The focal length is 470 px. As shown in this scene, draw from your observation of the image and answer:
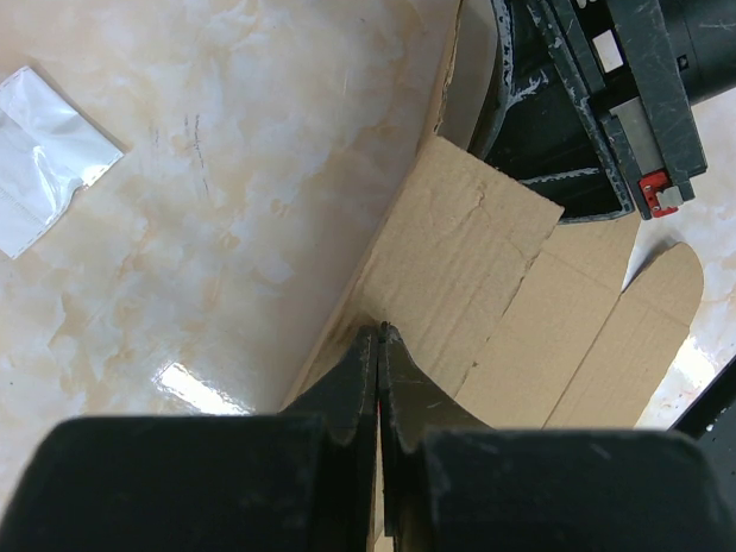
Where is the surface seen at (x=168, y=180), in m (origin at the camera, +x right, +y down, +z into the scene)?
(-0.093, -0.045, 0.217)

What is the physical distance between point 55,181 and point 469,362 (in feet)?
0.63

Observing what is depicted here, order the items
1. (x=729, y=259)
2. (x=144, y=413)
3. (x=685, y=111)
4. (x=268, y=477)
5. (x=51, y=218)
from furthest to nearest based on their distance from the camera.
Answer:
(x=729, y=259)
(x=144, y=413)
(x=51, y=218)
(x=685, y=111)
(x=268, y=477)

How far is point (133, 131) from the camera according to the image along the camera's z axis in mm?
211

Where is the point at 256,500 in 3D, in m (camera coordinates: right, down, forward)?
(-0.007, 0.015, 0.031)

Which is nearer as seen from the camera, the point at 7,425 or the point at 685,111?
the point at 685,111

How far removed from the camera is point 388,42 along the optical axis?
0.22 m

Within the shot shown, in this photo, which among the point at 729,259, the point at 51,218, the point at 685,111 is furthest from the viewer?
the point at 729,259

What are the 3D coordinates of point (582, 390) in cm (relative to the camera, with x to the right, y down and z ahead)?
(12.4, 6.6, 26.5)

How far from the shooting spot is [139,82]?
20.8cm

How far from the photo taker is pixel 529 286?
248 mm

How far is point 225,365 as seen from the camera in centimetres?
23.7

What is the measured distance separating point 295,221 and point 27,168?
0.12 metres

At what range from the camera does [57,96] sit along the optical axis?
0.20 meters

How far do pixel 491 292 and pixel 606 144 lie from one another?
62mm

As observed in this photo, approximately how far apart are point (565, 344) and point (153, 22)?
10.23 inches

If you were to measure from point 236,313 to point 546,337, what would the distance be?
6.58 inches

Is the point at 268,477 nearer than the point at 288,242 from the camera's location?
Yes

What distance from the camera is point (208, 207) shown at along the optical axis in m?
0.22

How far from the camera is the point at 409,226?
146mm

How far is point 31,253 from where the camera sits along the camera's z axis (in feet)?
0.71

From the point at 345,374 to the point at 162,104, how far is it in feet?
0.56

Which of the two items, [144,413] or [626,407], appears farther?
[626,407]
